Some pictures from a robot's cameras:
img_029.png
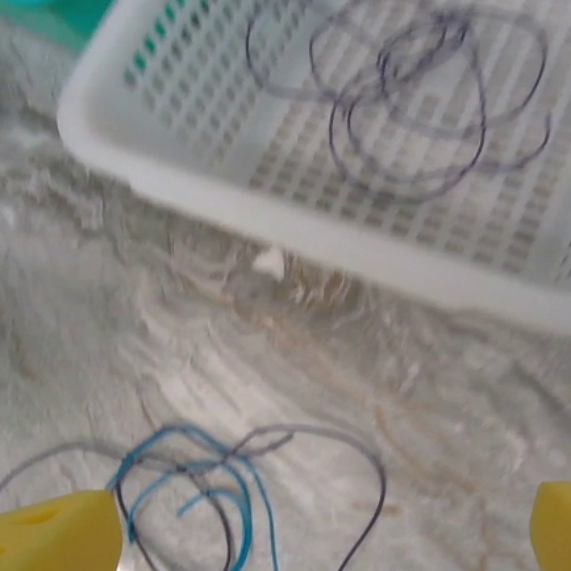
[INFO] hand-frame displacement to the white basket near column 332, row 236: right 4 millimeters; up 20 millimeters; forward 109 millimeters
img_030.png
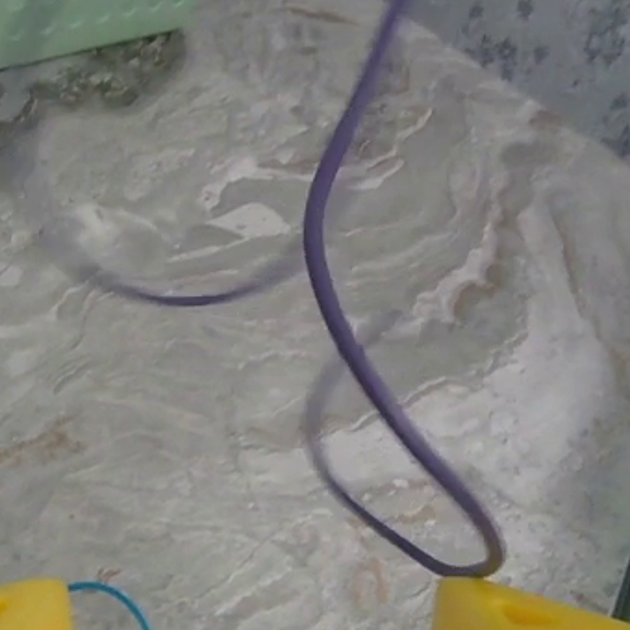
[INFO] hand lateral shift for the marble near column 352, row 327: right 43 millimeters
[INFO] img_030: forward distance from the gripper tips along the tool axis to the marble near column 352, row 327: 208 millimeters
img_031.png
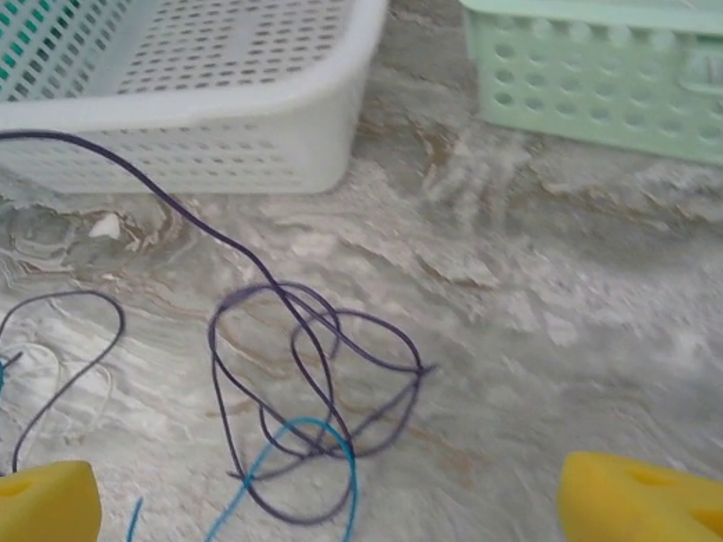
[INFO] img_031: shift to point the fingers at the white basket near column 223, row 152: left 46 millimeters; up 17 millimeters
